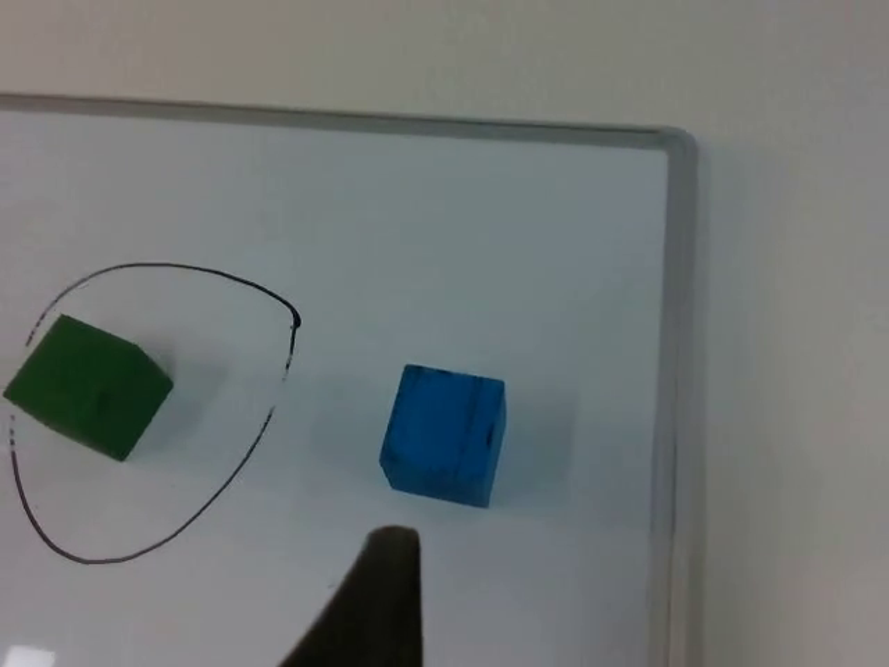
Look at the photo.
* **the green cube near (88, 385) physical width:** 6.5 centimeters
